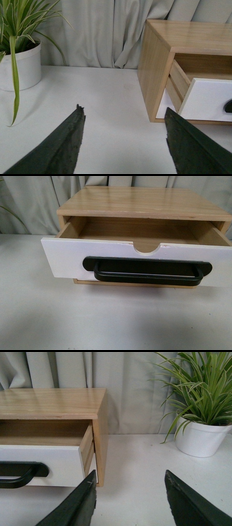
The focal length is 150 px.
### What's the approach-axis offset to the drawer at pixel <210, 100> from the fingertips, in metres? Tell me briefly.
About 0.113 m.

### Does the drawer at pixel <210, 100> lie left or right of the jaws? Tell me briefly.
right

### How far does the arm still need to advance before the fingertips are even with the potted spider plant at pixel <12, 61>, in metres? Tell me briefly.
0.247 m from the fingertips.

